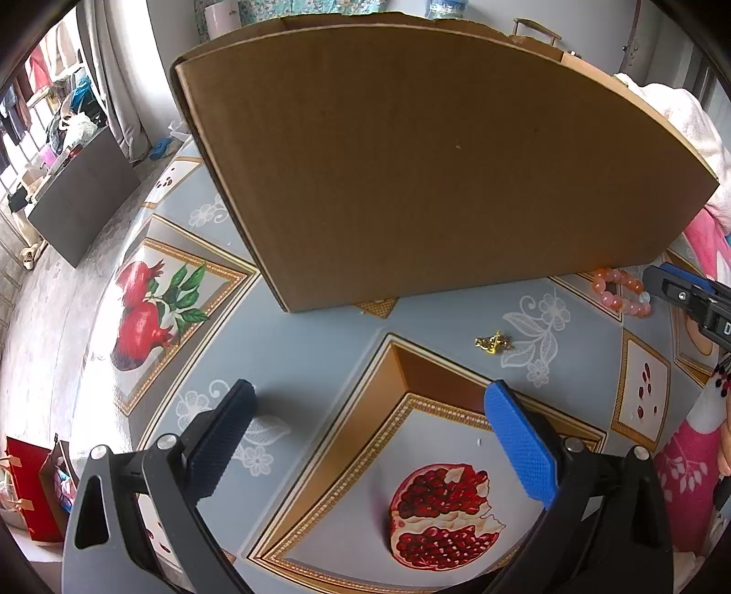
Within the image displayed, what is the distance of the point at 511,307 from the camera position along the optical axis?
13.0 centimetres

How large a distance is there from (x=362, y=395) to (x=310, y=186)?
0.270ft

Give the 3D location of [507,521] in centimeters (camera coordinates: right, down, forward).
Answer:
(6.3, 9.4, 8.6)

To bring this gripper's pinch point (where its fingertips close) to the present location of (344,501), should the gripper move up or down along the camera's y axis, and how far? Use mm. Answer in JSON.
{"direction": "down", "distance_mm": 43}

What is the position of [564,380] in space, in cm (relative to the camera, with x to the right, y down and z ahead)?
(9.9, 3.6, 11.1)

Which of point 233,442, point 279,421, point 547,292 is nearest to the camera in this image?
point 233,442

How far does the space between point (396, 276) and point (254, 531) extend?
12.8cm

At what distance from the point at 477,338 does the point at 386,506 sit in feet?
0.276

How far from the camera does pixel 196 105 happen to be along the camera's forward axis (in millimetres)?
39

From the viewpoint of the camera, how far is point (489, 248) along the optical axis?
0.336 ft

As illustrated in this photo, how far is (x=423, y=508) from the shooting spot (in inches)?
3.59

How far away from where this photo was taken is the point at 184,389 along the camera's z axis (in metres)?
0.112

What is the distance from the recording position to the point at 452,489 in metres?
0.094

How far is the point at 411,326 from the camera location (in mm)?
126

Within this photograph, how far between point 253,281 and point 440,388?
0.347 ft

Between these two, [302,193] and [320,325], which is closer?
[302,193]

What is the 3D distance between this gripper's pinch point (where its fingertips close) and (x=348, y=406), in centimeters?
2.2

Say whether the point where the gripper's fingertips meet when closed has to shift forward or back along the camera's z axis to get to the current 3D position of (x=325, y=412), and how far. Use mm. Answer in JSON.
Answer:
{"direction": "back", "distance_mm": 21}

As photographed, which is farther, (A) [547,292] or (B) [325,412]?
(A) [547,292]

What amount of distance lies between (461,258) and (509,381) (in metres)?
0.060

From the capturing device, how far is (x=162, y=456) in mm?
53

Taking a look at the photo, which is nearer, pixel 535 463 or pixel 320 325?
pixel 535 463

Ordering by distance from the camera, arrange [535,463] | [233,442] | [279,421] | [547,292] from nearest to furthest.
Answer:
[535,463]
[233,442]
[279,421]
[547,292]

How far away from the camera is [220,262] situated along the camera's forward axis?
0.475 feet

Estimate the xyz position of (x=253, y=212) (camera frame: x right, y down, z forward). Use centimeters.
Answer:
(-3.1, -2.6, 7.1)

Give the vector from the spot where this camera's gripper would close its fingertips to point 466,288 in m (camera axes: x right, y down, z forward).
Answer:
(0.050, -0.044, 0.001)
